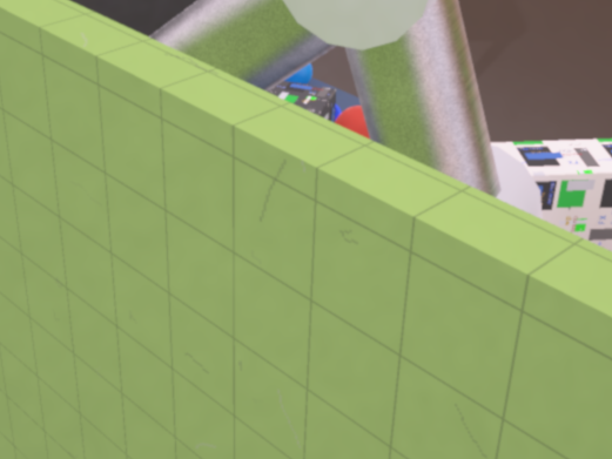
1. How far do you reckon the surface at (565, 128) is from the surface at (286, 46)? Measure in metres. Just the number.
2.137
2. Find which of the surface at (473, 122) and the surface at (343, 79) lies farther from the camera.
surface at (343, 79)
3. I want to know how far the surface at (565, 128) is from the camera. Measure in metres. Just the number.
2.732
